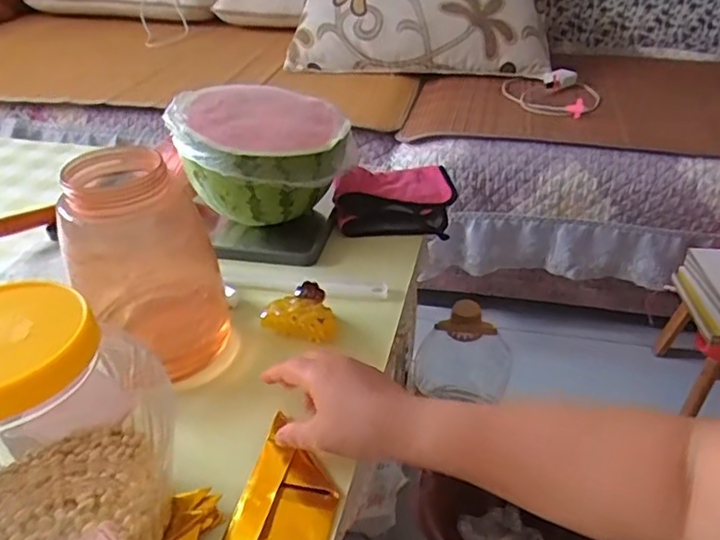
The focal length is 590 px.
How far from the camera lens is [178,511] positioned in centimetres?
44.9

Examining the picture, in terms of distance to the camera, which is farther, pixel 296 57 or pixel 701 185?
pixel 296 57

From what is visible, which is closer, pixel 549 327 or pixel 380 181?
pixel 380 181

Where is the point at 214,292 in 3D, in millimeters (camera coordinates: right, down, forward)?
(-137, 21, 573)

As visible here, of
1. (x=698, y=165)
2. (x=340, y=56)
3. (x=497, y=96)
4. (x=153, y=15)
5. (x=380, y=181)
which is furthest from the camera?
(x=153, y=15)

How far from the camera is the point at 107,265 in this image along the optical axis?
1.597ft

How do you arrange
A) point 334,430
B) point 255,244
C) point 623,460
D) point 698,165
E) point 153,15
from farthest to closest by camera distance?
point 153,15
point 698,165
point 255,244
point 334,430
point 623,460

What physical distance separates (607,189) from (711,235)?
223 millimetres

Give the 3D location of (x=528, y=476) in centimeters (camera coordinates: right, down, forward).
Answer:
(11.6, 14.3, 40.1)

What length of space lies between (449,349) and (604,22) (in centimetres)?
107.0

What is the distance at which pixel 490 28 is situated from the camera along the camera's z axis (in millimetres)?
1370

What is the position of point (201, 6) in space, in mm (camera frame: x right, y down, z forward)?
(-463, -771, 1774)

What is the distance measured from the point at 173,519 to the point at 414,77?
118.2 centimetres

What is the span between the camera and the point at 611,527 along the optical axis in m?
0.389

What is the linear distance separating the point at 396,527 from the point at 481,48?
40.74 inches

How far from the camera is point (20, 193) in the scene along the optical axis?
87.8 cm

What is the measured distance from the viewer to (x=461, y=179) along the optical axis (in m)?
1.132

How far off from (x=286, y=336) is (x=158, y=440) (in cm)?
18.6

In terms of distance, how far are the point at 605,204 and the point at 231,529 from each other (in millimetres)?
905

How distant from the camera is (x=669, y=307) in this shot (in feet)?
4.017

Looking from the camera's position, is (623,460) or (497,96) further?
(497,96)

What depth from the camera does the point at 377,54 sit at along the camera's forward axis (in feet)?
4.606

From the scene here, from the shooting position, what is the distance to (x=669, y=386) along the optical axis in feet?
4.060
